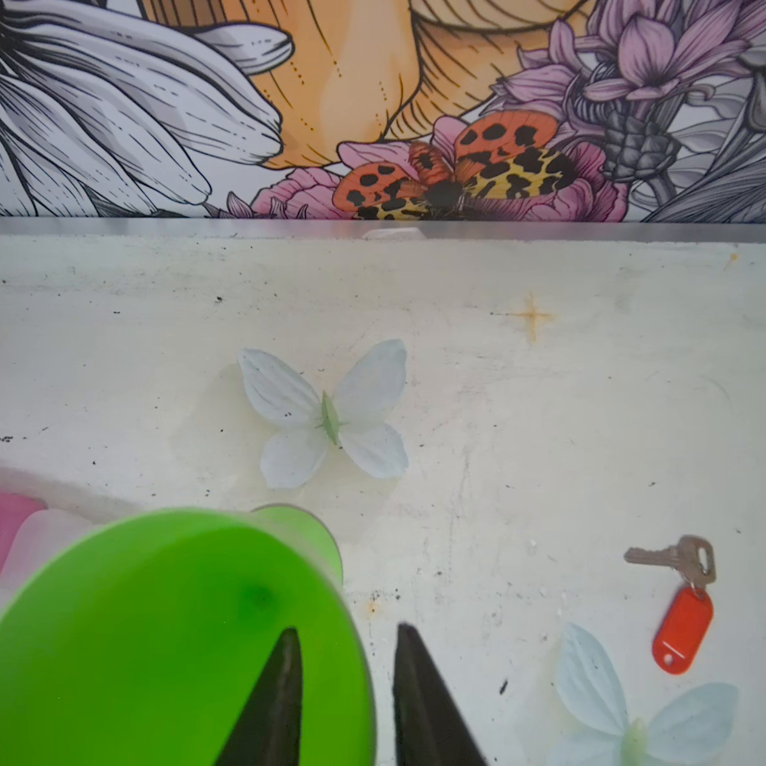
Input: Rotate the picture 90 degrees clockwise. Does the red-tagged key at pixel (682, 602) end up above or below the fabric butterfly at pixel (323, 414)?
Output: Below
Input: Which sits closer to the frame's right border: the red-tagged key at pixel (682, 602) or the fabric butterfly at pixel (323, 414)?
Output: The red-tagged key
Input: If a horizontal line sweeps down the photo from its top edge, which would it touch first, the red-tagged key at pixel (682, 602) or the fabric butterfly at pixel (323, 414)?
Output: The fabric butterfly
